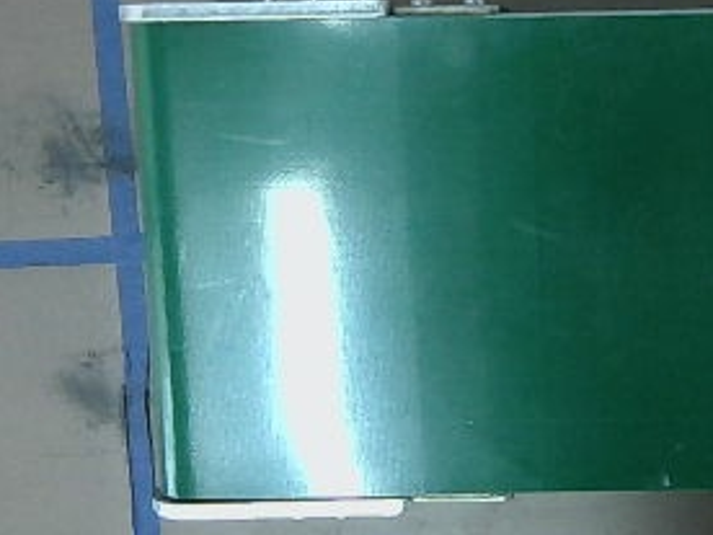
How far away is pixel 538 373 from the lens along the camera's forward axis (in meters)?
0.373

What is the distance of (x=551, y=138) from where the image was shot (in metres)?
0.361

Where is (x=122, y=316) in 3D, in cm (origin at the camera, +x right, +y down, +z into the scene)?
(-8.5, 1.8, 46.4)

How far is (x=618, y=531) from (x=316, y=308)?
0.156 metres

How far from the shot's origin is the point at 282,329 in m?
0.384

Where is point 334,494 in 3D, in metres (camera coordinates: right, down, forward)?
(-0.006, 0.072, 0.389)

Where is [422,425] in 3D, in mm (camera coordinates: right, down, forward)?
(21, 50, 382)

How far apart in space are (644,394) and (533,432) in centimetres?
3.7

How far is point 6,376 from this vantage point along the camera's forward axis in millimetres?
476

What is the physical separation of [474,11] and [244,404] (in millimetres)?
143

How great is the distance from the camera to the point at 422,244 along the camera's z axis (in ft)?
1.223

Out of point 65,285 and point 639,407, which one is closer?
point 639,407

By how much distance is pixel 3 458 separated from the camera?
1.581ft

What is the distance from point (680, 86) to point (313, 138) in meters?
0.113

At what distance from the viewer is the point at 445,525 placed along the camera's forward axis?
458mm

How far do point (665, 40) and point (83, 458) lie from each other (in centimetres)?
27.1

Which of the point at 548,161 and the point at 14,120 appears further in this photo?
the point at 14,120

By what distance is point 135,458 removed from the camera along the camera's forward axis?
473 mm

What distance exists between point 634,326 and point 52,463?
0.236 metres

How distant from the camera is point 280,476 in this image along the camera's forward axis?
39.1cm
